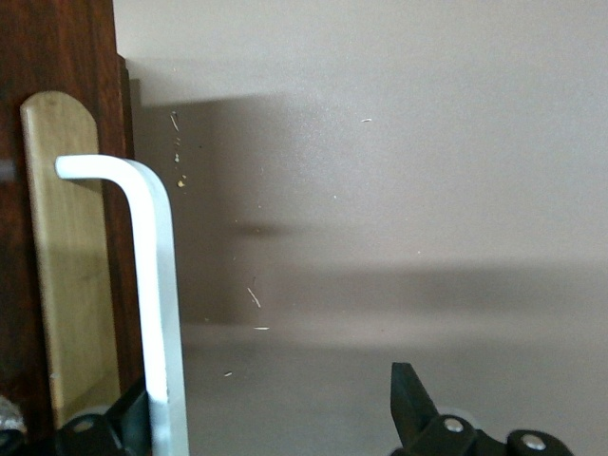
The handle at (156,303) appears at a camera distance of 12 cm.
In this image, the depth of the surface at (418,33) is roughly 24 cm.
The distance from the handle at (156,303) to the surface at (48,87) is 9 cm.
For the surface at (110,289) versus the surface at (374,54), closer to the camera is the surface at (110,289).
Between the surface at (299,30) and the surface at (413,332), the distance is 22 cm.
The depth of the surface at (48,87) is 13 cm.
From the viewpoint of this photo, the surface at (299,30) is 25 cm away.
